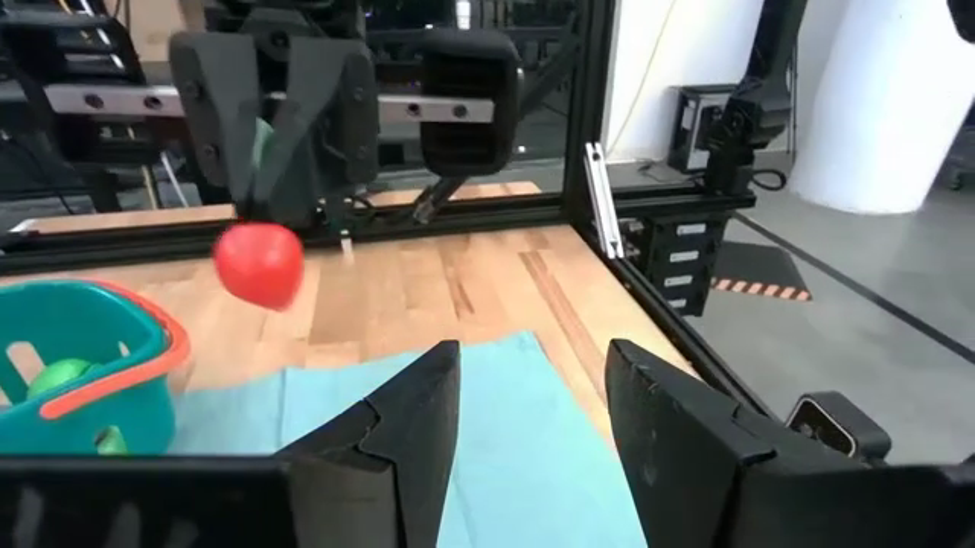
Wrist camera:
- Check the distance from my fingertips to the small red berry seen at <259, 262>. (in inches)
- Something like 3.4 inches.
